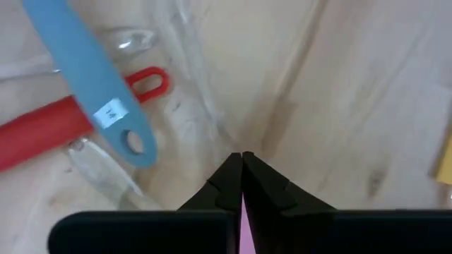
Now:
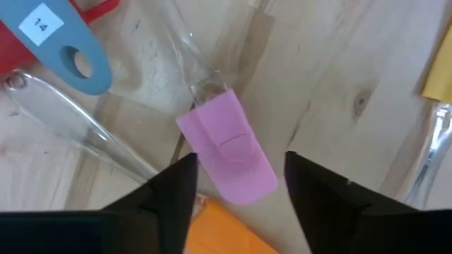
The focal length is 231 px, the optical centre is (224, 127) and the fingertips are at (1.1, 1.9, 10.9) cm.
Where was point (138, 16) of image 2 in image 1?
[179, 98]
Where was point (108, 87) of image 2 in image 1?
[154, 161]
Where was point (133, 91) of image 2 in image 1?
[169, 159]
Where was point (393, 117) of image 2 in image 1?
[409, 197]
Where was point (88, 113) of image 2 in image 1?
[128, 176]
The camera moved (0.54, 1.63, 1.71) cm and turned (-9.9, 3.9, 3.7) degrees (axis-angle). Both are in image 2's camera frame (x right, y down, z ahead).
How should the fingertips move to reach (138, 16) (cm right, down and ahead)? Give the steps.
Same point in image 1: (179, 98)
Lens distortion: small
With the camera's turn undone = (179, 98) rotated by (9.9, -3.9, -3.7) degrees = (157, 59)
Disparity in y = 59 - 16 = 43 px
Pixels from centre = 59 - 127 = -68 px
Depth = (focal length * move down - pixels from centre * move ahead) / disparity = (231 * 1.63 - (-68) * 1.71) / 43 = (376.53 - (-116.28)) / 43 = 492.81 / 43 = 11.5 cm
Right of the camera = (x - centre x) * depth / focal length = (138 - 224) * 11.5 / 231 = -4.3 cm
Down from the camera = (y - centre y) * depth / focal length = (16 - 127) * 11.5 / 231 = -5.5 cm
From the fingertips = (right, down, depth) - fingertips = (-4.3, -5.5, 11.5) - (1.1, 1.9, 10.9) = (-5.4, -7.4, 0.6) cm
If I closed now, would that point be between the fingertips? no
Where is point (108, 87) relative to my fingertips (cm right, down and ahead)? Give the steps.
Same point in image 1: (154, 161)
Lens distortion: small
With the camera's turn undone = (154, 161) rotated by (9.9, -3.9, -3.7) degrees = (138, 126)
Disparity in y = 126 - 87 = 39 px
Pixels from centre = 126 - 127 = -1 px
Depth = (focal length * move down - pixels from centre * move ahead) / disparity = (231 * 1.63 - (-1) * 1.71) / 39 = (376.53 - (-1.71)) / 39 = 378.24 / 39 = 9.7 cm
Right of the camera = (x - centre x) * depth / focal length = (108 - 224) * 9.7 / 231 = -4.9 cm
Down from the camera = (y - centre y) * depth / focal length = (87 - 127) * 9.7 / 231 = -1.7 cm
From the fingertips = (right, down, depth) - fingertips = (-4.9, -1.7, 9.7) - (1.1, 1.9, 10.9) = (-6.0, -3.6, -1.2) cm
If I closed now, would that point be between the fingertips? no
